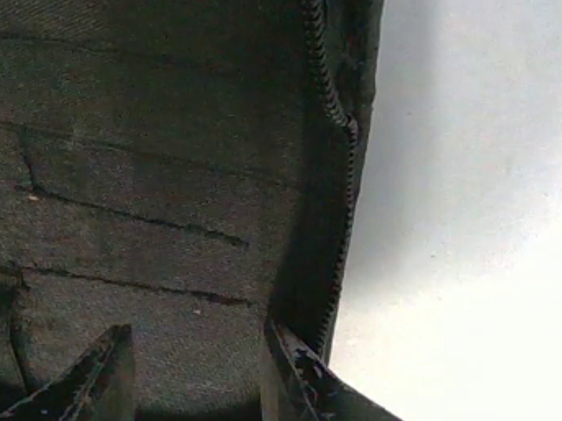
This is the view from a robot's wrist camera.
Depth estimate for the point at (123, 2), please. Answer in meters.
about 0.126 metres
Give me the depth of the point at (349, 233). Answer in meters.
about 0.138 metres
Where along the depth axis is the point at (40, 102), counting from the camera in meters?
about 0.140 metres
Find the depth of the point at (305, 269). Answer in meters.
about 0.141 metres
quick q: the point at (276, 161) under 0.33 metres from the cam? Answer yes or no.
yes
